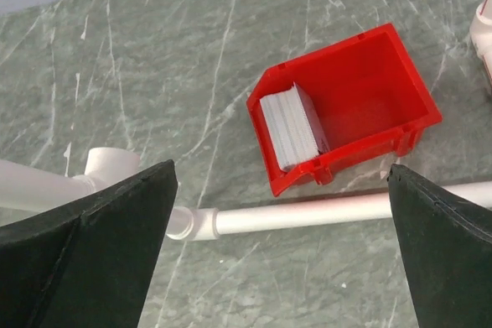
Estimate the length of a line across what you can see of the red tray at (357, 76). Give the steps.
Real size ≈ 18.3 cm
Opposite edges: (258, 140), (421, 79)
Size in pixels = √((421 - 258)² + (140 - 79)²) = 174 px
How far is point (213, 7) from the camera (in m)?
0.539
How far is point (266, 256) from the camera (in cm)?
39.2
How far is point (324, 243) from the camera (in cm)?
38.6
